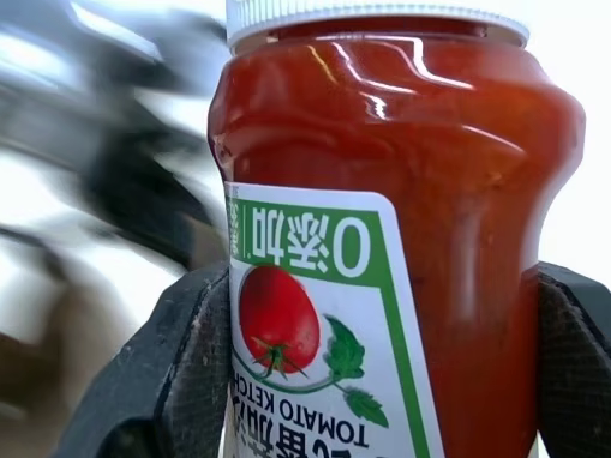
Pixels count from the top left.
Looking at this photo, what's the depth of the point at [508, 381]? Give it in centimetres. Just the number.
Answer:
7.3
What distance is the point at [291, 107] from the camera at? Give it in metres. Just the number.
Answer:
0.067
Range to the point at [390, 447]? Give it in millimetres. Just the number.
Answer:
69
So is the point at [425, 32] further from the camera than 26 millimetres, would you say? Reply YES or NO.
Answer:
YES
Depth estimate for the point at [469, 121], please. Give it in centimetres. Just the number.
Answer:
6.1
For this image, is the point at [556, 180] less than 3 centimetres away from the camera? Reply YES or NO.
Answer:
NO
